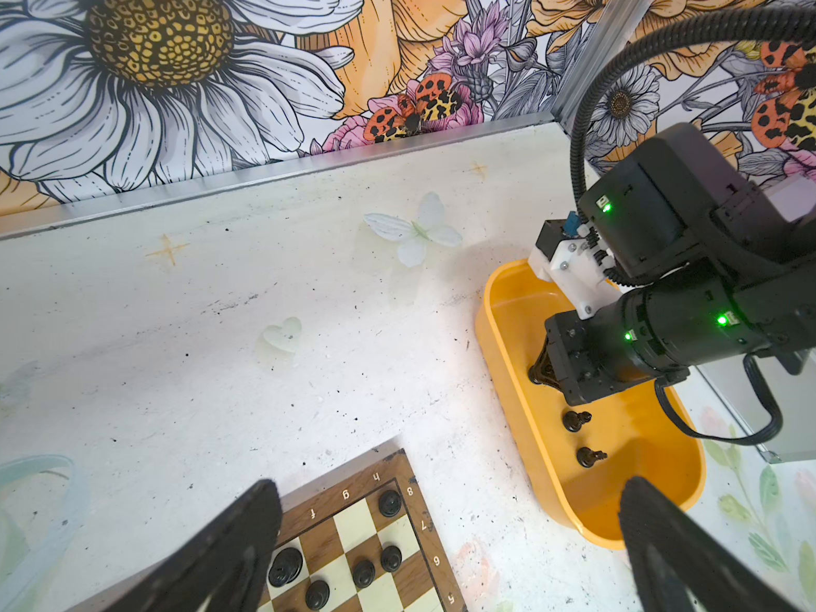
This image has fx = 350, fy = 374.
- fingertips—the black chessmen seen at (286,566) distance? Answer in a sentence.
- The black chessmen seen at (286,566) lies roughly 0.228 m from the fingertips.
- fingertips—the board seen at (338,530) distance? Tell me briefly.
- The board lies roughly 0.223 m from the fingertips.
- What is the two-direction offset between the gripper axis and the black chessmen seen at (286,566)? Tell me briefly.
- It's 0.115 m to the left and 0.179 m down.
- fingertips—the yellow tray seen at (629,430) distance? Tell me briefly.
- The yellow tray lies roughly 0.359 m from the fingertips.
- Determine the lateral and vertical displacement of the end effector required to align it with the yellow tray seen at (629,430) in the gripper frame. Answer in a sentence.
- It's 0.197 m to the right and 0.204 m down in the gripper's frame.
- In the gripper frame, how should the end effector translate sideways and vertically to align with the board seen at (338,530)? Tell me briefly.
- Move 0.085 m to the left and 0.178 m down.
